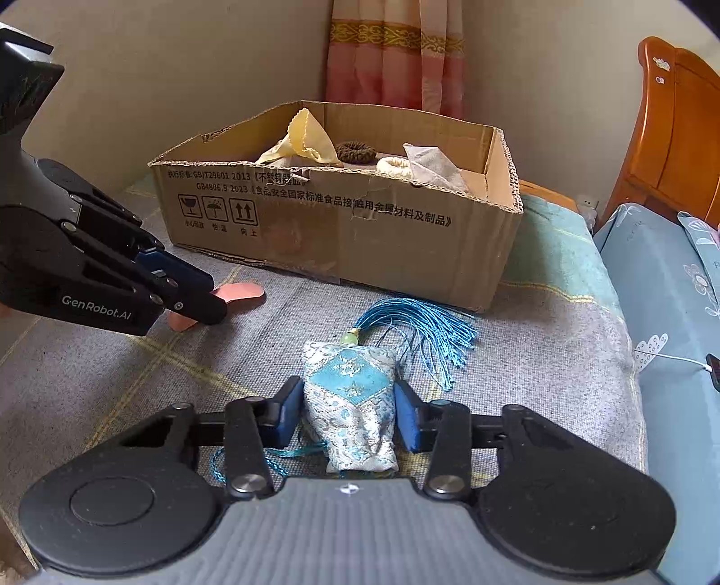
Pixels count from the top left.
> How far do you reckon the surface at (105, 362) is from the surface at (546, 127)?
128.0 cm
> Give a pixel on a blue brocade pouch, and its distance along the optical axis in cm. If something is missing from the image, reply None.
(348, 405), 12.0 cm
